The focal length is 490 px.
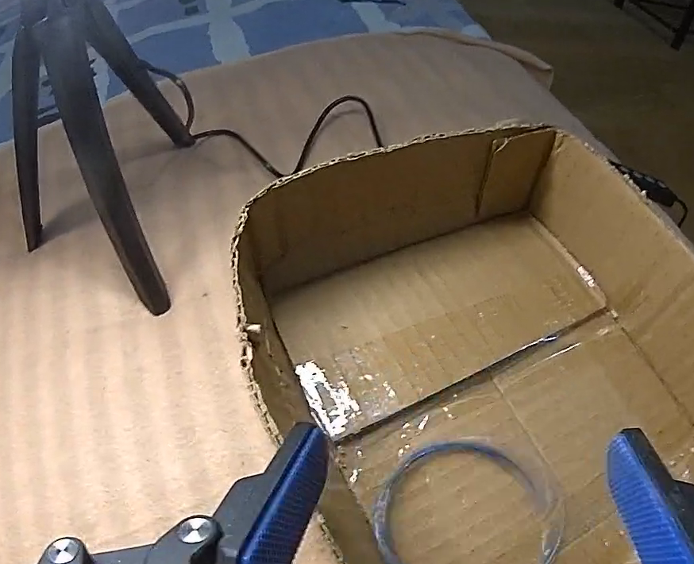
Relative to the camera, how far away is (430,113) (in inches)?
13.27

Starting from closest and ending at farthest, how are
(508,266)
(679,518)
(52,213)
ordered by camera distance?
(679,518) < (508,266) < (52,213)

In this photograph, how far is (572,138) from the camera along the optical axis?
0.218m

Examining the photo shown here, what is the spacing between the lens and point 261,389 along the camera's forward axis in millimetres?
145

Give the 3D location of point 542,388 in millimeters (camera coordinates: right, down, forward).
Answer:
(86, 47, 202)

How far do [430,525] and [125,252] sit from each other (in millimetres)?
189

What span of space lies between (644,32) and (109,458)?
1.768m

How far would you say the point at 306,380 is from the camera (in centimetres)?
20.5

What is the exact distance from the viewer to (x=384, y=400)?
198 millimetres

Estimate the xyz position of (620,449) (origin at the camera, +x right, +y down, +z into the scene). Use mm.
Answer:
(61, 39, 95)

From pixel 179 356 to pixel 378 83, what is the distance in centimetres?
25.2

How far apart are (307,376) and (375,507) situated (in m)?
0.061

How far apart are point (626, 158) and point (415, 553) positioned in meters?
0.936

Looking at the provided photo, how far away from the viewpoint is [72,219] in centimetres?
28.6

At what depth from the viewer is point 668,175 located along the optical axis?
822mm

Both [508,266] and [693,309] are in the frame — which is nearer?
[693,309]

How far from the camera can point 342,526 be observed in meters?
0.134

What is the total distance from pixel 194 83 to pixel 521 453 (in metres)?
0.358

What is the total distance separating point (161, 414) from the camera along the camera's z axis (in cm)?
20.9

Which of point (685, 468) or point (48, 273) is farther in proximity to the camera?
point (48, 273)

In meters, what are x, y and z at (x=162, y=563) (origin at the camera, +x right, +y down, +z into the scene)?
(-0.033, 0.044, 0.068)

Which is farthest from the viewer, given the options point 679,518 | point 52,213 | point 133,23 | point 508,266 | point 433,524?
point 133,23

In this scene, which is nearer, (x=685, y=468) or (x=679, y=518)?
(x=679, y=518)
